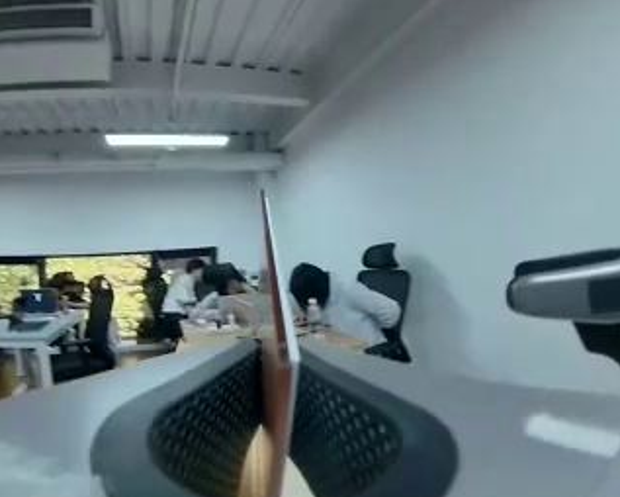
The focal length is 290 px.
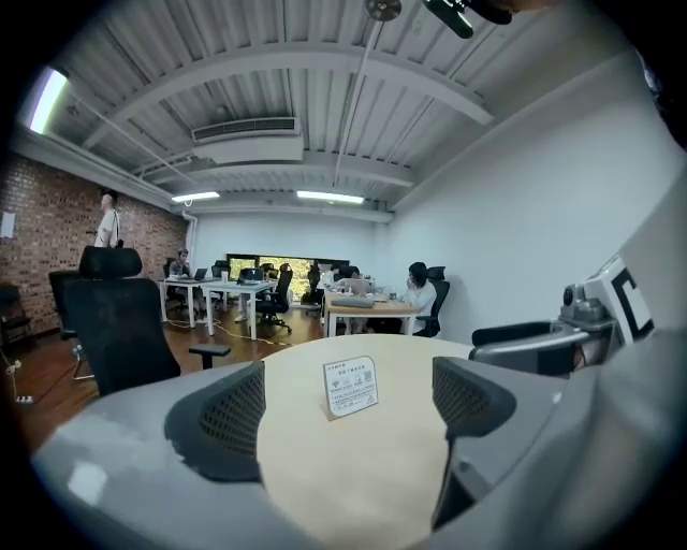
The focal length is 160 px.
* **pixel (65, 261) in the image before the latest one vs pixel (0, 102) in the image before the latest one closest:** Pixel (0, 102) in the image before the latest one.
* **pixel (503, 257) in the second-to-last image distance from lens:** 1.5 m.
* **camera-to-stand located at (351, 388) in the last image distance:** 0.3 m.
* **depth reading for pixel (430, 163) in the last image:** 1.9 m.
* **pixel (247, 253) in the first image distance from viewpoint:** 4.2 m.
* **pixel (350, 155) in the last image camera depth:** 2.2 m.
